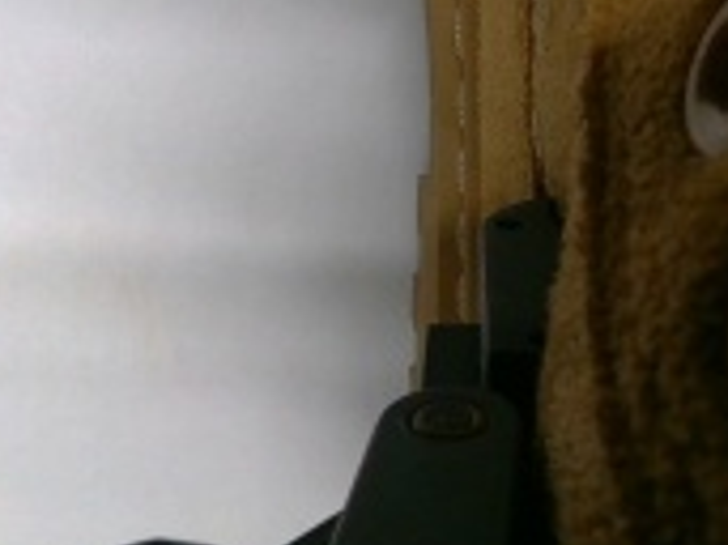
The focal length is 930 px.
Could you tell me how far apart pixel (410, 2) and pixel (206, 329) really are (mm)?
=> Approximately 73 mm.
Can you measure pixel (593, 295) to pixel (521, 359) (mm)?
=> Approximately 16 mm.
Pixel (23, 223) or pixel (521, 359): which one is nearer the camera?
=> Pixel (521, 359).
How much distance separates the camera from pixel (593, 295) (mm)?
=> Approximately 78 mm.
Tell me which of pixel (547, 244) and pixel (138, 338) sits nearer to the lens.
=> Pixel (547, 244).
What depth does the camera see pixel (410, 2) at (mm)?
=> Approximately 169 mm.
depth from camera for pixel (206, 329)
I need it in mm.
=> Approximately 182 mm.
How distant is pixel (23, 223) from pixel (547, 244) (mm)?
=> Approximately 109 mm.
